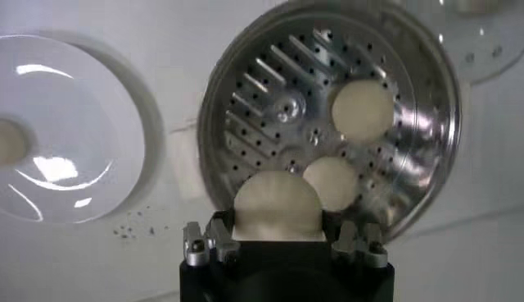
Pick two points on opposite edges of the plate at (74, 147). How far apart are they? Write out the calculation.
True size ≈ 31.3 cm
Edge pixels: (72, 46), (72, 221)
Apparent size = 221 − 46 = 175 px
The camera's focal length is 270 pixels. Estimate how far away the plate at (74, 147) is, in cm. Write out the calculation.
Distance = focal length × true size ÷ apparent size = 270 × 31.3 ÷ 175 = 48.3 cm
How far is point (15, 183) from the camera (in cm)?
48.2
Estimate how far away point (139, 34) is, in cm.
44.6
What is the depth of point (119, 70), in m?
0.46
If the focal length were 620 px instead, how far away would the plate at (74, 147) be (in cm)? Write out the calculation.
Distance = focal length × true size ÷ apparent size = 620 × 31.3 ÷ 175 = 110.9 cm
